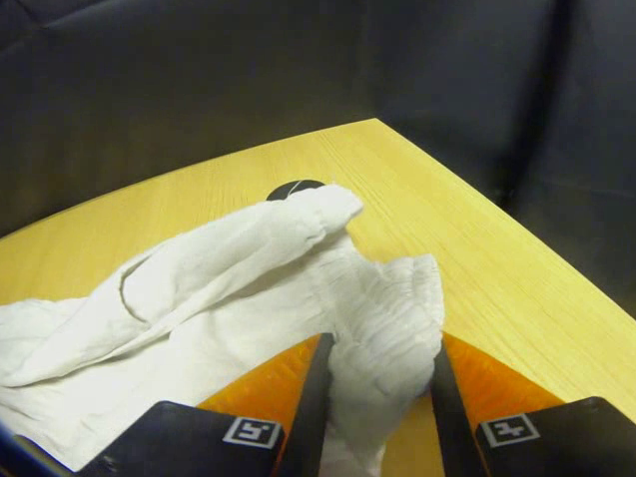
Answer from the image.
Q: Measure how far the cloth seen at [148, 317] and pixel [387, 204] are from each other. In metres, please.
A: ~0.189 m
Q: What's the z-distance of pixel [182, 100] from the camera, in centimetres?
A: ~27.0 cm
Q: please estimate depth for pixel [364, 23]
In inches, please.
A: ~9.8 in
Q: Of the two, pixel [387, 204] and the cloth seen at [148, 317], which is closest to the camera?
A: the cloth seen at [148, 317]
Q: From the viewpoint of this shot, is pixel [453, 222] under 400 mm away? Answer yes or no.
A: yes
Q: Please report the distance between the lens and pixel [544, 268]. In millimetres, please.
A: ~158 mm
